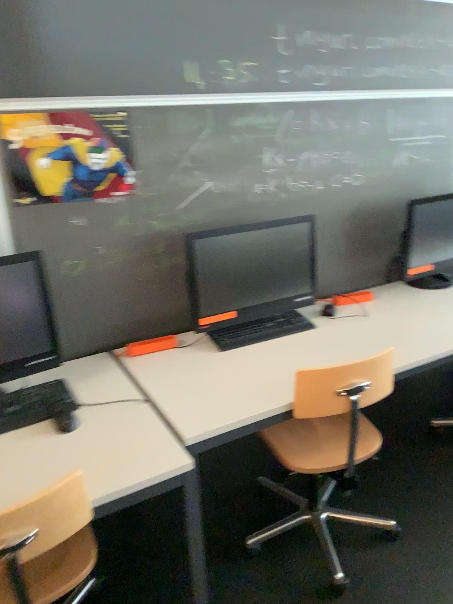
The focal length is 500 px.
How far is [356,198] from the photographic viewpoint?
7.91 ft

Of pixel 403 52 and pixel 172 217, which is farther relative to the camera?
pixel 403 52

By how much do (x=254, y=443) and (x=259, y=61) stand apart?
5.82ft

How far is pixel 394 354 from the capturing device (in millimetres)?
1818

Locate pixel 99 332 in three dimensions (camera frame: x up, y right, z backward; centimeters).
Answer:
(-15, -50, -198)

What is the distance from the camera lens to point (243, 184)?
210cm

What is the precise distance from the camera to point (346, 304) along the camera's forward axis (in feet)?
7.60

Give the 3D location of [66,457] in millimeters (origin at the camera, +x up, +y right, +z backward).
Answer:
(-436, -428, -1345)

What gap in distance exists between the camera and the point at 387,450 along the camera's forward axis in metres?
2.47

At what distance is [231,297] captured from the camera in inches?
77.9

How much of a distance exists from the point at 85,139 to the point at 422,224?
1526mm

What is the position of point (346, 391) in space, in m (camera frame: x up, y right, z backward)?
(-0.30, 0.38, -1.56)

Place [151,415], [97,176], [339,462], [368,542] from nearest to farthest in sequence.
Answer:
[151,415], [339,462], [97,176], [368,542]

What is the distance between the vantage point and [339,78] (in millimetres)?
2318

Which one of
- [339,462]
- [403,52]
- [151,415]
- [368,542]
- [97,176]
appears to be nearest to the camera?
[151,415]

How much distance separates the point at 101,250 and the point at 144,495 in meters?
0.95

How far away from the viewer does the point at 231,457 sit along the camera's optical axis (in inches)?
96.2

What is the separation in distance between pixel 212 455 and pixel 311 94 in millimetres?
1753

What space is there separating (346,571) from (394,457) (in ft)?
2.42

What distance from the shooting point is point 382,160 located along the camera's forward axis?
95.4 inches

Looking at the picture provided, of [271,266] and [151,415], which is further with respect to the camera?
[271,266]

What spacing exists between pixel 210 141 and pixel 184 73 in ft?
0.94

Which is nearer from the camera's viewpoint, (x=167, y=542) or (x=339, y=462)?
(x=339, y=462)
